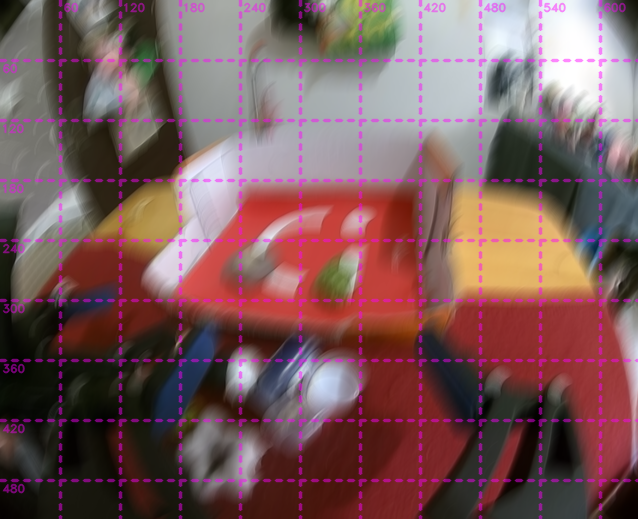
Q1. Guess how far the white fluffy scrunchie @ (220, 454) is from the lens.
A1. From the viewpoint of this photo, the white fluffy scrunchie @ (220, 454) is 12.7 centimeters away.

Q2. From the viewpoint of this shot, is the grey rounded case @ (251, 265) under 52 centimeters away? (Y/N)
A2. Y

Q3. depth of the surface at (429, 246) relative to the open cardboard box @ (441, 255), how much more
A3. Along the optical axis, the surface at (429, 246) is offset behind the open cardboard box @ (441, 255) by 5.0 centimeters.

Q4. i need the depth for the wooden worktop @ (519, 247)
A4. The distance from the camera to the wooden worktop @ (519, 247) is 25.8 centimeters.

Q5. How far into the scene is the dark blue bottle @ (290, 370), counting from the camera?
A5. Measured from the camera, the dark blue bottle @ (290, 370) is 16.1 centimeters away.

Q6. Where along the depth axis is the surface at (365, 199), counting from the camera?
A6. The z-distance from the camera to the surface at (365, 199) is 32.9 centimeters.

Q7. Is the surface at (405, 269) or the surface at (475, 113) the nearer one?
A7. Looking at the surface at (405, 269) and the surface at (475, 113), the camera sits closer to the surface at (405, 269).

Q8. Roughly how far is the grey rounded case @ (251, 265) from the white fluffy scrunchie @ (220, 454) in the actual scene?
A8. From the grey rounded case @ (251, 265) to the white fluffy scrunchie @ (220, 454) it is 17.4 centimeters.

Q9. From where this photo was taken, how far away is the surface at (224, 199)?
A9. The camera is separated from the surface at (224, 199) by 33.5 centimeters.

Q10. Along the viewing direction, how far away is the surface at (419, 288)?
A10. The camera depth at the surface at (419, 288) is 22.0 centimeters.

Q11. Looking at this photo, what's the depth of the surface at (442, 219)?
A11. Measured from the camera, the surface at (442, 219) is 21.0 centimeters away.

